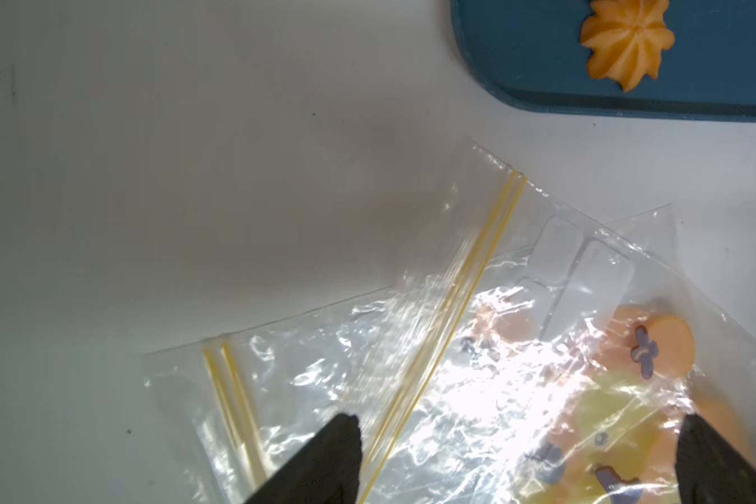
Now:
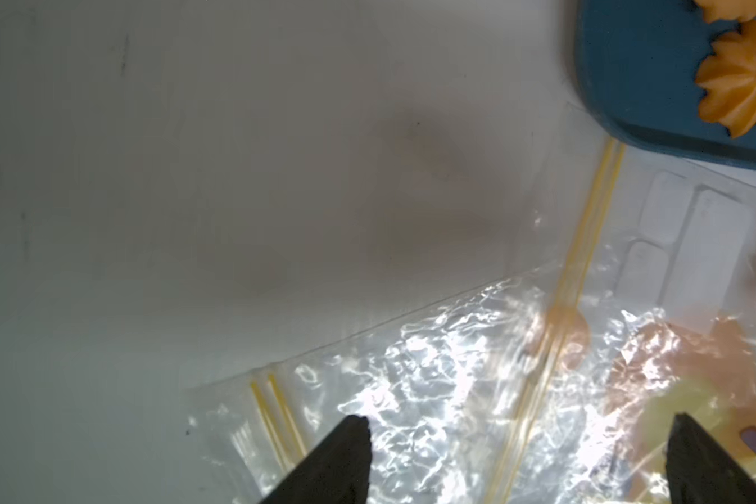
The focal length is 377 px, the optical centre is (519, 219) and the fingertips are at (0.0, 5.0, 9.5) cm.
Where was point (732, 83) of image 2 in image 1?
[612, 38]
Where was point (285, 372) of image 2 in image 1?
[238, 342]
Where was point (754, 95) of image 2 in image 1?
[633, 47]
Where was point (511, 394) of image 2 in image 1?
[455, 369]
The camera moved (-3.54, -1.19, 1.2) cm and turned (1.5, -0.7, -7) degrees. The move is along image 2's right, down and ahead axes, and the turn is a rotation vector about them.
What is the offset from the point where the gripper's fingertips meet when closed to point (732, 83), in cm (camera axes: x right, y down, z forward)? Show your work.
Match in image 1: (612, 38)
Lens distortion: small
Corrected for the turn = (612, 38) rotated by (-1.5, 0.7, 7) degrees = (636, 62)
Shift in x = 636 - 732 = -96 px
Pixels from centre = 636 - 519 = 117 px
Depth = (focal length * move right - pixels from centre * move ahead) / shift = (377 * (-3.54) - 117 * 1.2) / (-96) = (-1334.58 - 140.4) / (-96) = -1474.98 / (-96) = 15.4 cm
Right of the camera ≈ 8.8 cm
Down from the camera ≈ -5.2 cm
From the fingertips = (right, down, depth) - fingertips = (8.8, -5.2, 15.4) - (0.0, 5.0, 9.5) = (8.8, -10.2, 5.9) cm
Is that point where the fingertips would close? no
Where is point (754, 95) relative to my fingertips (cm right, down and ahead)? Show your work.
Match in image 1: (633, 47)
Lens distortion: small
Corrected for the turn = (633, 47) rotated by (-1.5, 0.7, 7) degrees = (656, 73)
Shift in x = 656 - 754 = -98 px
Pixels from centre = 656 - 519 = 137 px
Depth = (focal length * move right - pixels from centre * move ahead) / shift = (377 * (-3.54) - 137 * 1.2) / (-98) = (-1334.58 - 164.4) / (-98) = -1498.98 / (-98) = 15.3 cm
Right of the camera ≈ 9.6 cm
Down from the camera ≈ -4.7 cm
From the fingertips = (right, down, depth) - fingertips = (9.6, -4.7, 15.3) - (0.0, 5.0, 9.5) = (9.6, -9.7, 5.8) cm
Is that point where the fingertips would close? no
